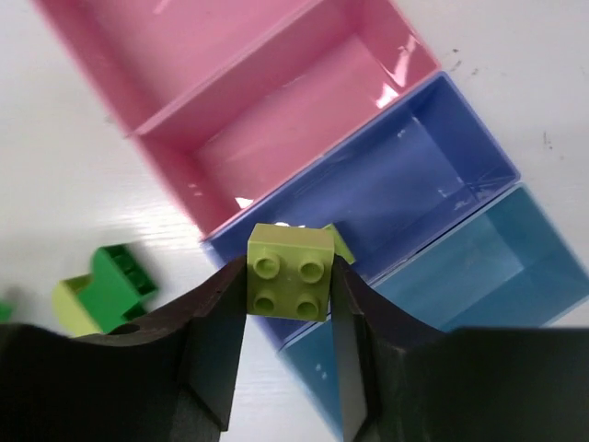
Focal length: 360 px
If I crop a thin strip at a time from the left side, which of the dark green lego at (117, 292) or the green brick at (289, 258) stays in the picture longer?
The green brick
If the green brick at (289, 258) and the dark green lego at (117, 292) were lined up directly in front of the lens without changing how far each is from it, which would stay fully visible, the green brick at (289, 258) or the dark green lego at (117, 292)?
The green brick
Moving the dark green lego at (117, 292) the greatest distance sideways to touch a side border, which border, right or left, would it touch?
Right
